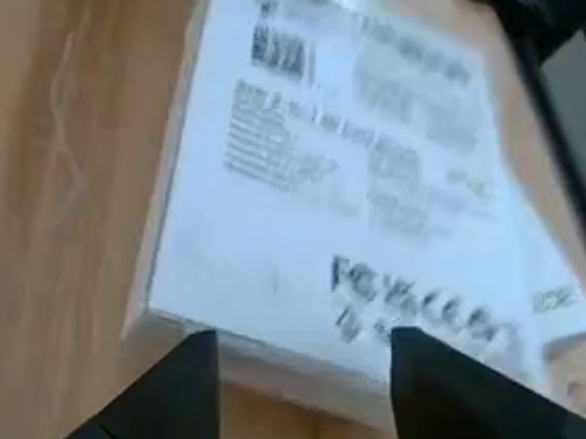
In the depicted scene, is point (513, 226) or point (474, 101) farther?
point (474, 101)

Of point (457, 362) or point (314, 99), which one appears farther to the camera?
point (314, 99)

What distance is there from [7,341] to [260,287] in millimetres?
51

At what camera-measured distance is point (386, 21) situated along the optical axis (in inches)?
7.32

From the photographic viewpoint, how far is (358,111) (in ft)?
0.51

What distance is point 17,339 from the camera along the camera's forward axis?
12.5cm

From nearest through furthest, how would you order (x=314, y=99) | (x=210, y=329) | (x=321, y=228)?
(x=210, y=329) < (x=321, y=228) < (x=314, y=99)

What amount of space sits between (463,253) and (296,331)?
0.159 feet

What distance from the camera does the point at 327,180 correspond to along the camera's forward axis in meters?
0.14

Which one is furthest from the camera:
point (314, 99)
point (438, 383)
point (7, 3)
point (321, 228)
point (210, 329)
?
point (7, 3)

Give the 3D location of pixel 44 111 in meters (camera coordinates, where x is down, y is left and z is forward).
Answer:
(-0.026, 0.060, 0.159)

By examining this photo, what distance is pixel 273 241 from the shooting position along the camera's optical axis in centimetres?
12.3

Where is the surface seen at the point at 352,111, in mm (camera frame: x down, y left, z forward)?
(-24, -13, 156)

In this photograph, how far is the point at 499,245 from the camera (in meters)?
0.15

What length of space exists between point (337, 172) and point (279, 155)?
0.53 inches

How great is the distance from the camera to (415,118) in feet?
0.54

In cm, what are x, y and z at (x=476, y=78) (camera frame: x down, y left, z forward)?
(-3.8, -4.9, 19.0)

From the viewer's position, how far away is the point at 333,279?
0.410 feet

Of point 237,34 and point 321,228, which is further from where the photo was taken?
point 237,34

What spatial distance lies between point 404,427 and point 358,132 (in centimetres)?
7.3

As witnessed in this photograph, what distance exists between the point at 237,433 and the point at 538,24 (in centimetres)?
25.8

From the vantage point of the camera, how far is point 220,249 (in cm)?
11.7
